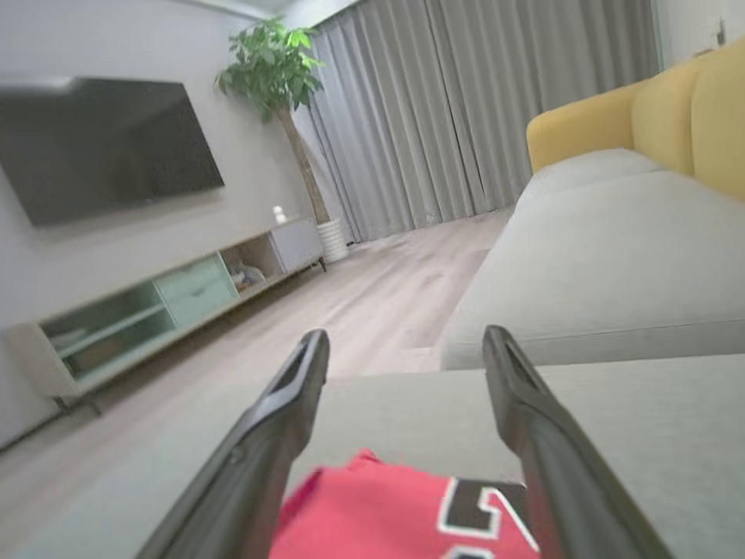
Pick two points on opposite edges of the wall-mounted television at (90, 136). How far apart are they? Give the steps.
Actual size ≈ 72.9 cm
Edges: (77, 76), (108, 211)
Apparent size = √((108 − 77)² + (211 − 76)²) = 139 px
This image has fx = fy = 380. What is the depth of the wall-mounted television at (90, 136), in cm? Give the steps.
Distance from the camera = focal length × actual size ÷ apparent size = 380 × 72.9 ÷ 139 = 199.3 cm
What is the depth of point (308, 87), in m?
2.998
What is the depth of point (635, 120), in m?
2.061
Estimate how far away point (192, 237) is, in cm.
251.8
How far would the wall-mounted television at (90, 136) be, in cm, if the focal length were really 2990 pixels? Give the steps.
Distance from the camera = focal length × actual size ÷ apparent size = 2990 × 72.9 ÷ 139 = 1568.1 cm
